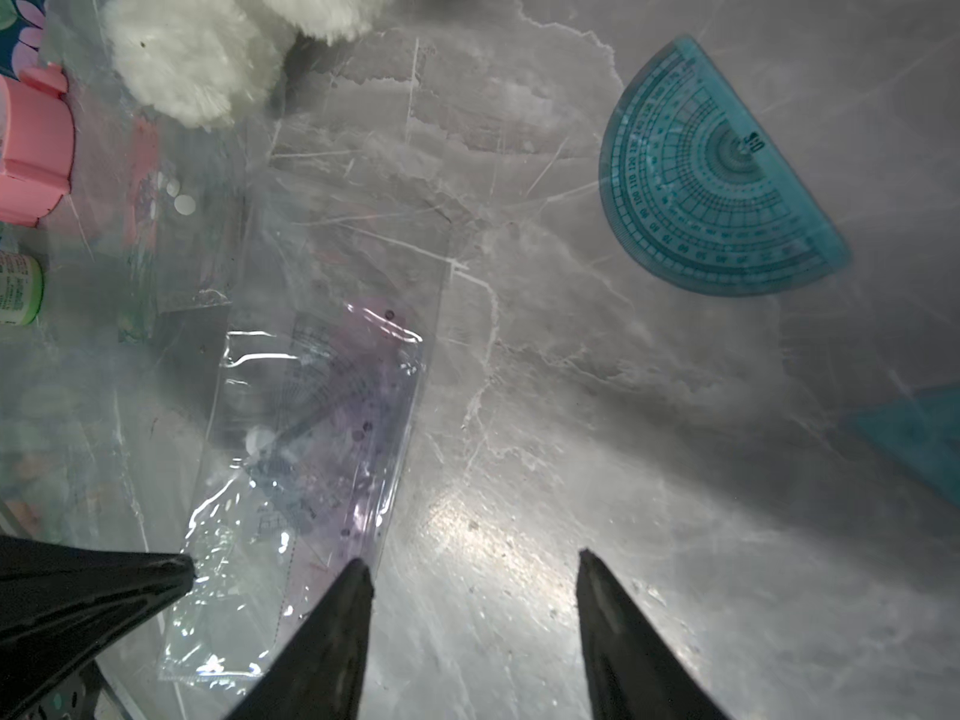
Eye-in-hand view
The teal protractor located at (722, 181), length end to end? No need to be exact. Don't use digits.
Nine centimetres.
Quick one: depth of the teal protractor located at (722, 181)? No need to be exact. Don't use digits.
Fifteen centimetres.
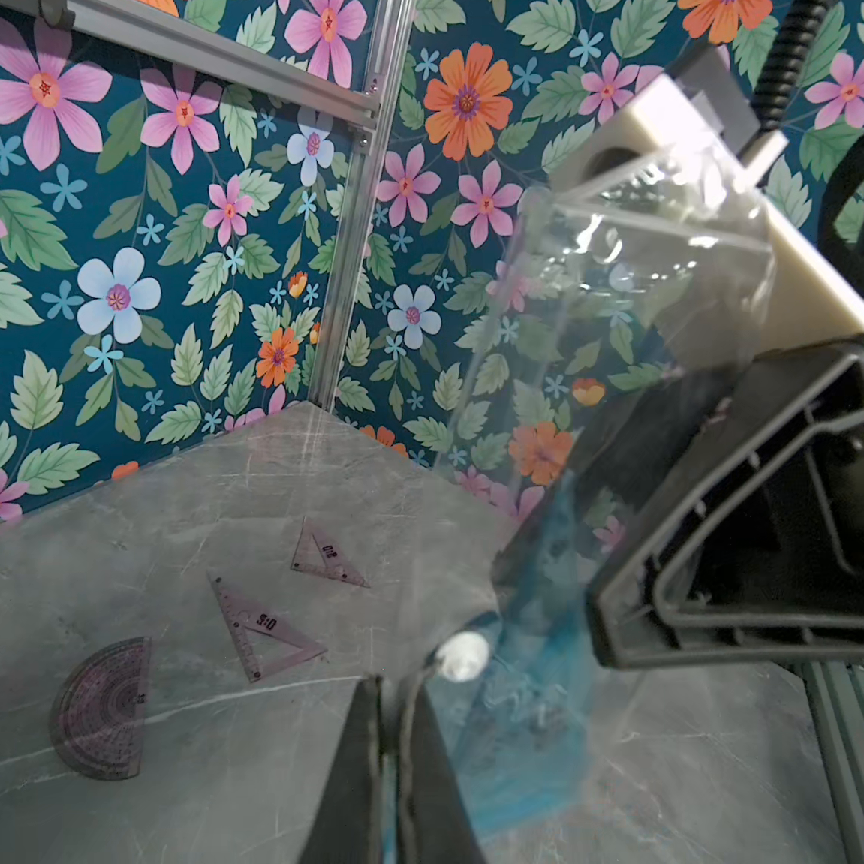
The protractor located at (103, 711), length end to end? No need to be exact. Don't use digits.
Nine centimetres.
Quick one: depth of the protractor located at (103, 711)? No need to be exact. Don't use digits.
Thirty-five centimetres.
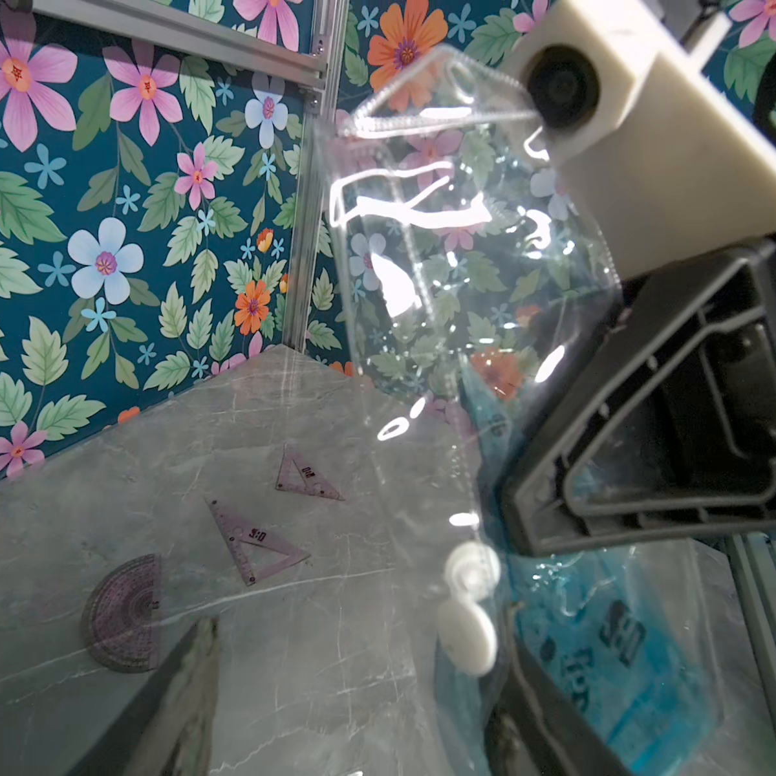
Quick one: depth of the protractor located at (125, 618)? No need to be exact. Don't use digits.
Thirty-six centimetres.
